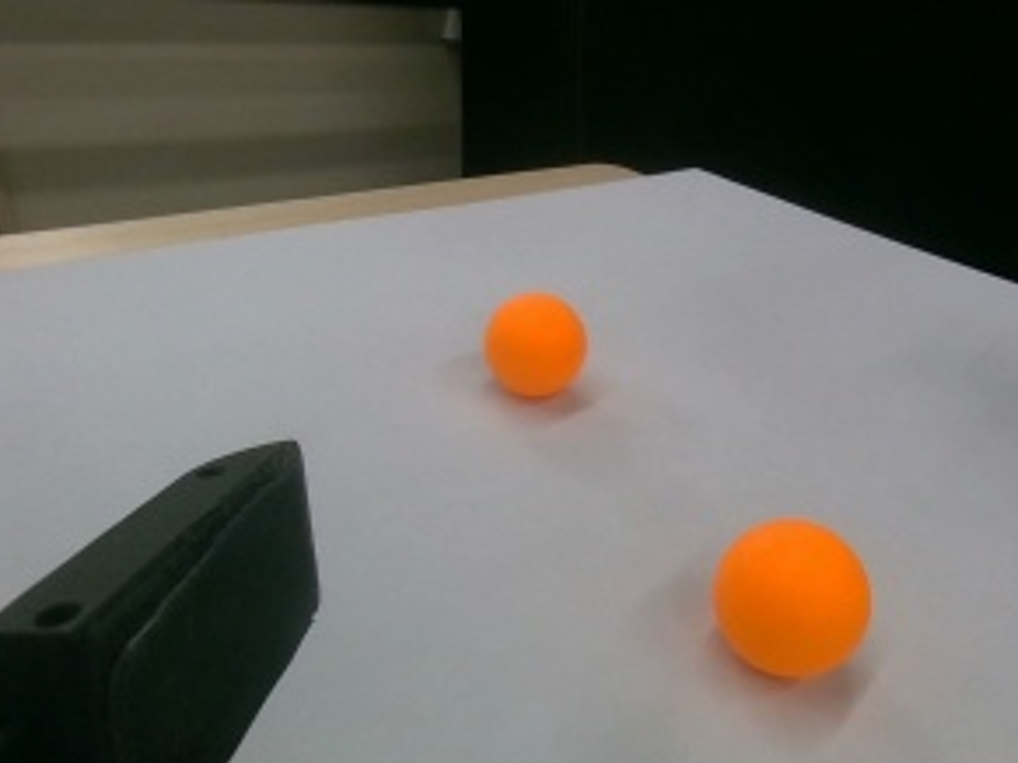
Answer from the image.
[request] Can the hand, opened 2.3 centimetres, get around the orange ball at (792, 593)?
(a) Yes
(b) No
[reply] (b) No
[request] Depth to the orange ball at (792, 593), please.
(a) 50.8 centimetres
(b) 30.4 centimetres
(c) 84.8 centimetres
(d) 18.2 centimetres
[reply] (d) 18.2 centimetres
